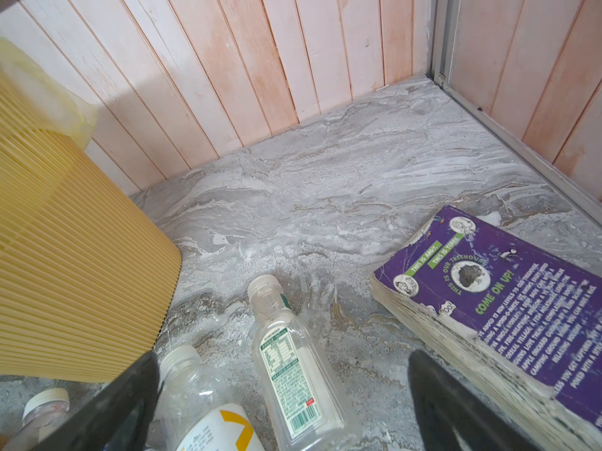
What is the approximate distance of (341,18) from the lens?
43.9 cm

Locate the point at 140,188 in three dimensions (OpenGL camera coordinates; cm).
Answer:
(-40.3, 8.7, -60.2)

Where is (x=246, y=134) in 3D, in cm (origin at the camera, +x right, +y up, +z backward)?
(-12.5, 19.1, -55.5)

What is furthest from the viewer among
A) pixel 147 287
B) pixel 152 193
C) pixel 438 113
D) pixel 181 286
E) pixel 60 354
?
pixel 152 193

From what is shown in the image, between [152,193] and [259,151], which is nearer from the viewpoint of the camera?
[259,151]

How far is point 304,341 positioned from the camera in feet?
0.73

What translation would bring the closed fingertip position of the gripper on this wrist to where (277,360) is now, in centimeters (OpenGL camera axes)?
(-1.2, -5.9, -12.1)

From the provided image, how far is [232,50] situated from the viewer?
444mm

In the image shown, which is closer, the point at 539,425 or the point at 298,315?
the point at 539,425

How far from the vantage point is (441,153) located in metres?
0.37

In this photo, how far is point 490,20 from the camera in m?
0.38

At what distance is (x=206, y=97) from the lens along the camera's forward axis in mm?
490

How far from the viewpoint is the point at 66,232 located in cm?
23.3

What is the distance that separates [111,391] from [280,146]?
18.43 inches

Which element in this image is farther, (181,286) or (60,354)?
(181,286)

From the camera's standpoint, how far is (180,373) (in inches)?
11.72

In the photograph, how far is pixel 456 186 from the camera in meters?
0.33

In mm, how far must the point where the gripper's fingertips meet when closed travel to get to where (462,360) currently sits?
189

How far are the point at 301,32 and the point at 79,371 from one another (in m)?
0.57

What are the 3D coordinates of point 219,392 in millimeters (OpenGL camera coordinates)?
(-91, -171, -274)

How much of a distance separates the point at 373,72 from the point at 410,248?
1.284 ft

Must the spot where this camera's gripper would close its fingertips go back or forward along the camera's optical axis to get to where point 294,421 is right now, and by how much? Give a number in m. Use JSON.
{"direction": "forward", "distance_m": 0.091}

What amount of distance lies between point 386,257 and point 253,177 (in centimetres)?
27.7

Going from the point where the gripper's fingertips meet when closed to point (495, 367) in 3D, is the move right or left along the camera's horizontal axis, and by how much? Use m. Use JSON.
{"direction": "right", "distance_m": 0.149}

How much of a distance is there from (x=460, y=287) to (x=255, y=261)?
0.24m

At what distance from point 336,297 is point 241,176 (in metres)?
0.29

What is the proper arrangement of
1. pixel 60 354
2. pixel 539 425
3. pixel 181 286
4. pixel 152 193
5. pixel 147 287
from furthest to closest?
pixel 152 193 → pixel 181 286 → pixel 147 287 → pixel 60 354 → pixel 539 425
